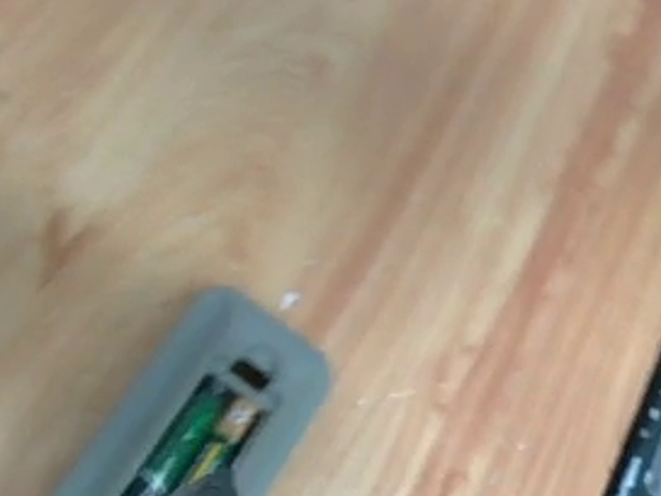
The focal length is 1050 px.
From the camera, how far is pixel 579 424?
38.0cm

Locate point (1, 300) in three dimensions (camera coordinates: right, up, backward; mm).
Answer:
(-89, -16, -312)

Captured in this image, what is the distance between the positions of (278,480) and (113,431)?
2.23 inches

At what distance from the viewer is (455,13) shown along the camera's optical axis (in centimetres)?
41.1

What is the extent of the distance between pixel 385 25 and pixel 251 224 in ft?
0.32

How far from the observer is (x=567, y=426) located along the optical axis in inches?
14.84

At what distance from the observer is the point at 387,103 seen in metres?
0.39

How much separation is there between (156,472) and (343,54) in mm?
165

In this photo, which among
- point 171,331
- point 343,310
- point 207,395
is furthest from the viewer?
point 343,310

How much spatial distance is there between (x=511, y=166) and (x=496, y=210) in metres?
0.02

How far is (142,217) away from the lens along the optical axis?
33.6 centimetres

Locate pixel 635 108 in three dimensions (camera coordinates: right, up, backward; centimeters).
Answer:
(12.8, 5.9, -43.7)

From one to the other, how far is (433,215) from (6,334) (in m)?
0.15

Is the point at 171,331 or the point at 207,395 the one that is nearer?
the point at 207,395

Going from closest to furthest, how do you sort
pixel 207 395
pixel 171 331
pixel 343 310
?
1. pixel 207 395
2. pixel 171 331
3. pixel 343 310

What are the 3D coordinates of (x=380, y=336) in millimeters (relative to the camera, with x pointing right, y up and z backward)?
(17, -30, -357)

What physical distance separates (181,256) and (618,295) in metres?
0.17

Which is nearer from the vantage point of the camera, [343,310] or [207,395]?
[207,395]

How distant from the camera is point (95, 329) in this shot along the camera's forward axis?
0.32 meters

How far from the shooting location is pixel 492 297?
0.38 metres

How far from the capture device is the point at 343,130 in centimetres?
37.5

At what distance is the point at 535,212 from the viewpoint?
1.311 feet
